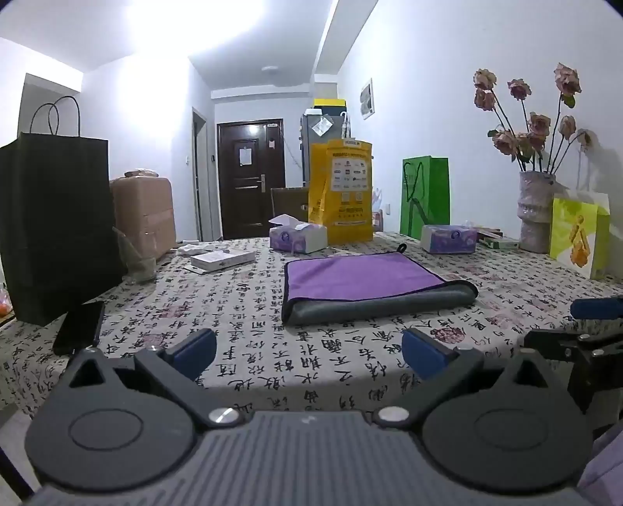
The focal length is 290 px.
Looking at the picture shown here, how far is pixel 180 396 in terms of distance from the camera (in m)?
0.064

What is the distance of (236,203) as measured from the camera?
4898 millimetres

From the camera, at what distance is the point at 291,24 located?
2.358 metres

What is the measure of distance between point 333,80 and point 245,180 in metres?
2.250

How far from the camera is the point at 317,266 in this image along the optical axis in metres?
0.598

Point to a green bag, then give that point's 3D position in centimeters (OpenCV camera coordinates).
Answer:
(426,194), at (35.9, -20.3, 83.4)

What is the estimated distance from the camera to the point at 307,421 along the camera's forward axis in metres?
0.058

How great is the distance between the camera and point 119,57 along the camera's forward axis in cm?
225.0

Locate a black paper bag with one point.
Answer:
[54,225]

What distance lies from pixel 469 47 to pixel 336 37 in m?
2.149

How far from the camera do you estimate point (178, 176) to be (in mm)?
2943

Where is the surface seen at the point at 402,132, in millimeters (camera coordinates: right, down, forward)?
(643, -883, 1817)

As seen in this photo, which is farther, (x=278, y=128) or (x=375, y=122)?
(x=278, y=128)

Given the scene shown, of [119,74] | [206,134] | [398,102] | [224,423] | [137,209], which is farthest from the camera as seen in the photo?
[206,134]

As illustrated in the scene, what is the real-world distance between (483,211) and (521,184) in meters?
0.419

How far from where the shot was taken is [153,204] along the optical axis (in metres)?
0.680

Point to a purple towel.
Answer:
(358, 274)

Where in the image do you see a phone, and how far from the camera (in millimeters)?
(79, 327), 321 millimeters

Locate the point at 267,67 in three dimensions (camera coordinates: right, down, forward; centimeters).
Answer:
(-61.4, -277.2, 349.9)

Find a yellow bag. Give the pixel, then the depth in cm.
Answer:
(343, 191), 80.5 cm

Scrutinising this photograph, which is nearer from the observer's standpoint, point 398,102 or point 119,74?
point 398,102

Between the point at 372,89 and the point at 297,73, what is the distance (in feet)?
7.061
